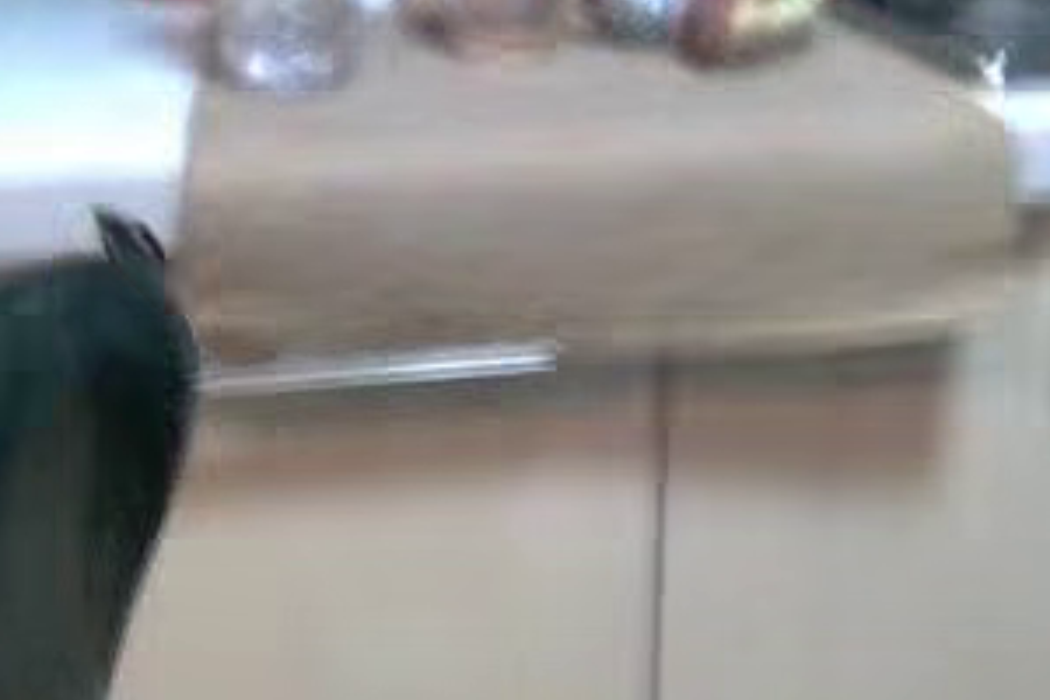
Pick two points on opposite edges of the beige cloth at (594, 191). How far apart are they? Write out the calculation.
Real span ~ 32.5 cm
Opposite edges: (185, 198), (1008, 185)
Span in the image = sqrt((1008 - 185)**2 + (198 - 185)**2) = 823 px
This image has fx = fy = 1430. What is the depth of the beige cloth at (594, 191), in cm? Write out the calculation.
Distance from the camera = focal length * real span / span in the image = 1430 * 32.5 / 823 = 56.5 cm
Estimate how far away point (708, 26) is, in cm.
66.0
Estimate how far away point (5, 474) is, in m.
0.070
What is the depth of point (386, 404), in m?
0.594
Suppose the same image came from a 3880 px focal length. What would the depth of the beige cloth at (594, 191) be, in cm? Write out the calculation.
Distance from the camera = focal length * real span / span in the image = 3880 * 32.5 / 823 = 153.2 cm
